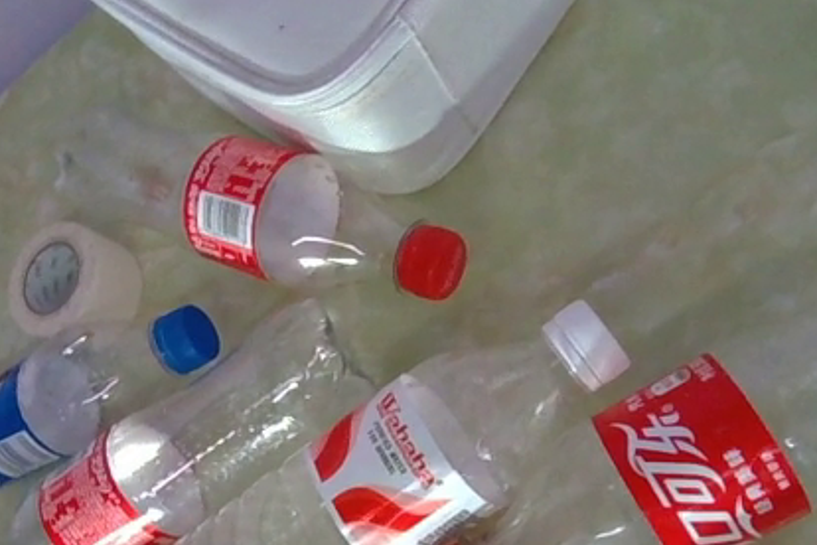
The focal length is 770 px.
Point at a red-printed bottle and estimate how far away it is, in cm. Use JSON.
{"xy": [269, 210], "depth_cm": 33.5}
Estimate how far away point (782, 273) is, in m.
0.30
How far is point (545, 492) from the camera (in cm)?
27.2
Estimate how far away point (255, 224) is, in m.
0.34
